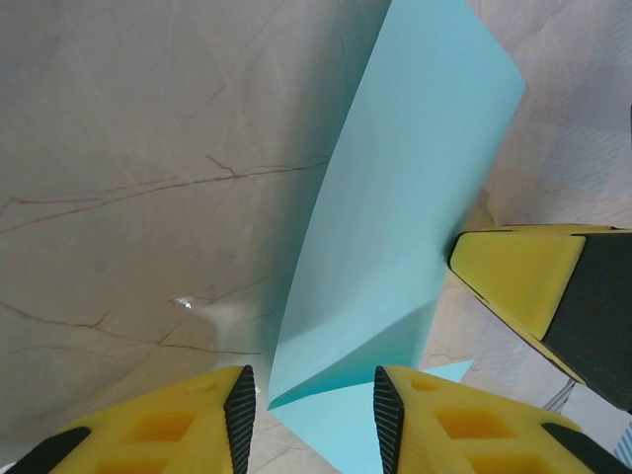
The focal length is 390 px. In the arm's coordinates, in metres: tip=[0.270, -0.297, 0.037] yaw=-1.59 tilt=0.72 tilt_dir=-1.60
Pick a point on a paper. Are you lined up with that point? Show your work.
Paper: pixel (437, 99)
Going straight down, the gripper lands at: (266, 344)
Error right in the image: about 0.063 m
Error up in the image: about 0.058 m
Image right, in the arm's axes = (cos(yaw), sin(yaw)) = (cos(-1.59), sin(-1.59)) = (-0.019, -1.000)
Image up, in the arm's axes = (-sin(yaw), cos(yaw)) = (1.000, -0.019)
Move = error right * image right + error up * image up = 0.063 * (-0.019, -1.000) + 0.058 * (1.000, -0.019) = (0.057, -0.064) m
Target = tip + move = (0.270, -0.297) + (0.057, -0.064) = (0.327, -0.361) m
Distance to move = sqrt(0.057^2 + (-0.064)^2) = 0.086 m
Lined up (within 0.02 m)? 0.086 >= 0.02, so no
